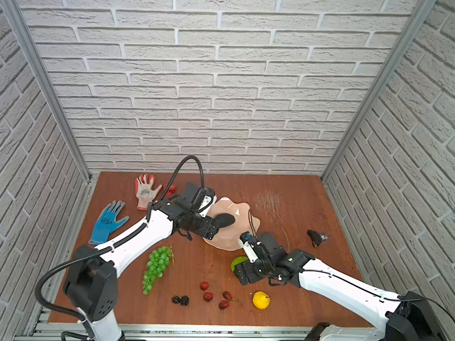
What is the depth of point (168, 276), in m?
0.92
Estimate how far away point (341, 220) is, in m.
1.15
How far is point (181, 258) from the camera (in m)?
0.96
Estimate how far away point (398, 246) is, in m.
0.83
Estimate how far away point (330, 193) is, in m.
1.26
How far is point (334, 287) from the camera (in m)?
0.52
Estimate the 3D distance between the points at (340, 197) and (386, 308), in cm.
83.4
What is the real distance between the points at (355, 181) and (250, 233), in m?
0.61
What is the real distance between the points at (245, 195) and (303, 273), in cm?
64.2
